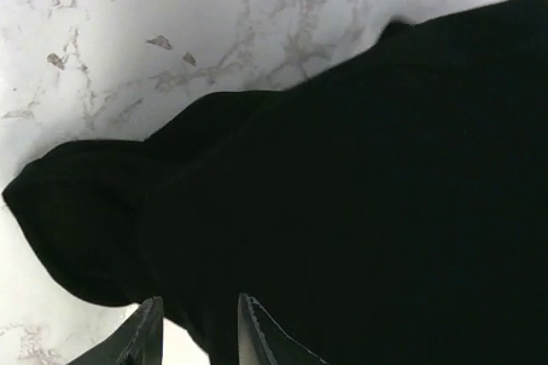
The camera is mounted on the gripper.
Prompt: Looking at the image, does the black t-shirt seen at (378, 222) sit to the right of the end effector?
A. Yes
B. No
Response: A. Yes

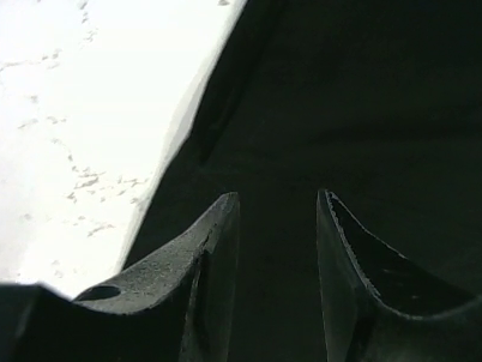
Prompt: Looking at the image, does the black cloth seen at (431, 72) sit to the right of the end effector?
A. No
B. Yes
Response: B. Yes

